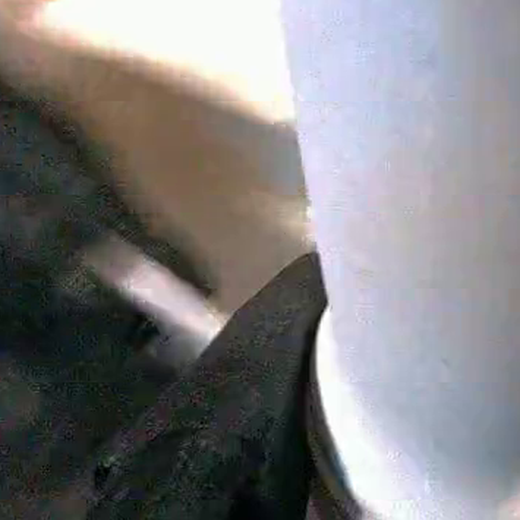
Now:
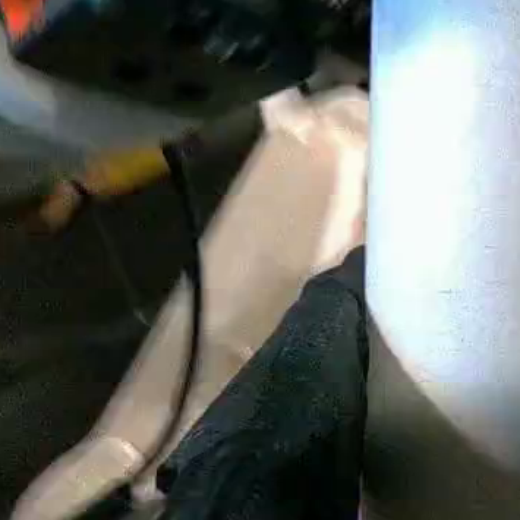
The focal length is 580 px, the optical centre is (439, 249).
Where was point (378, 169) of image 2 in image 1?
moved
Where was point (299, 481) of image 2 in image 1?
on the gripper
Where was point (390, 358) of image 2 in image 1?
moved
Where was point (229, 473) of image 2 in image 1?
on the gripper
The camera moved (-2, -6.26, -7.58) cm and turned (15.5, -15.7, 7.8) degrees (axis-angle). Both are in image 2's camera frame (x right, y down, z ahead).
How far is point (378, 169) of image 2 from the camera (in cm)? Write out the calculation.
Same point in image 1: it moved, so can't triangulate
Depth ≈ 8.7 cm
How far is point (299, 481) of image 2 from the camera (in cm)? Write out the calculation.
Same point in image 1: it moves with the camera, so can't triangulate
Depth ≈ 6.6 cm
